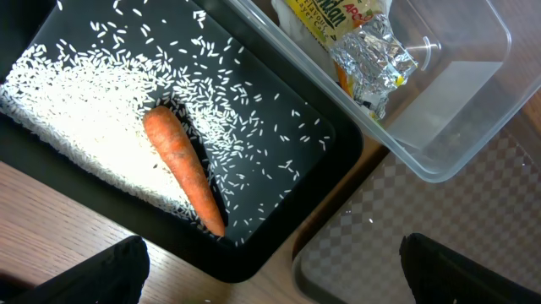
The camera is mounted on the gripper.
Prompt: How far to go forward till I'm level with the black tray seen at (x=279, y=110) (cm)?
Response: 17.6 cm

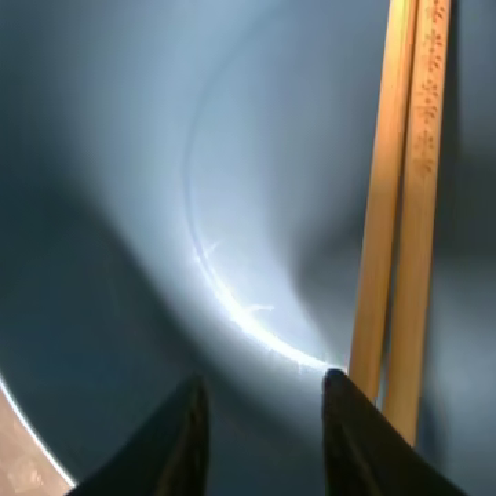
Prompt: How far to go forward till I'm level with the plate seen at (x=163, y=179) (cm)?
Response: 6.1 cm

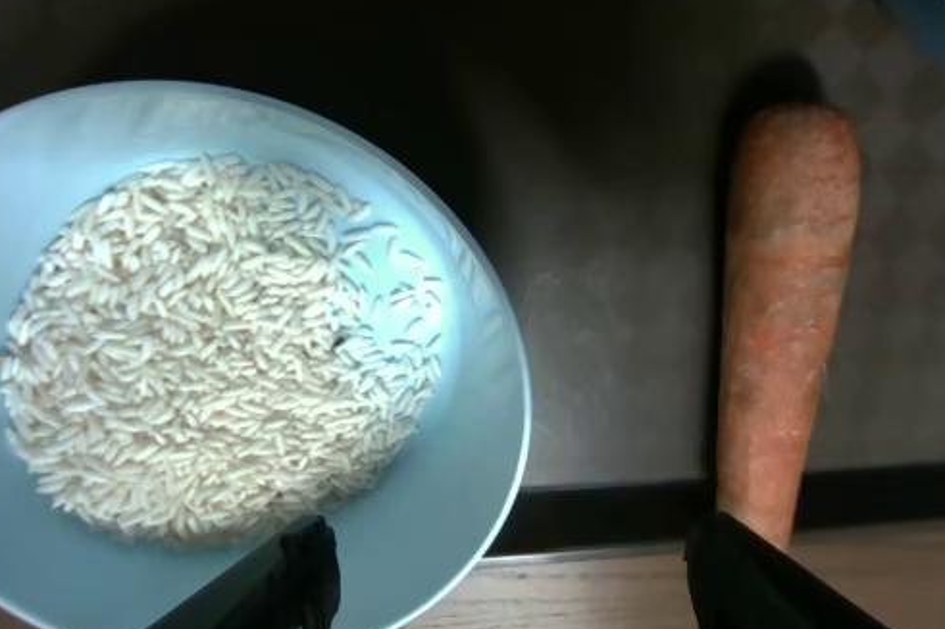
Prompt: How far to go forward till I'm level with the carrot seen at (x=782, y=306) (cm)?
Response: 5.9 cm

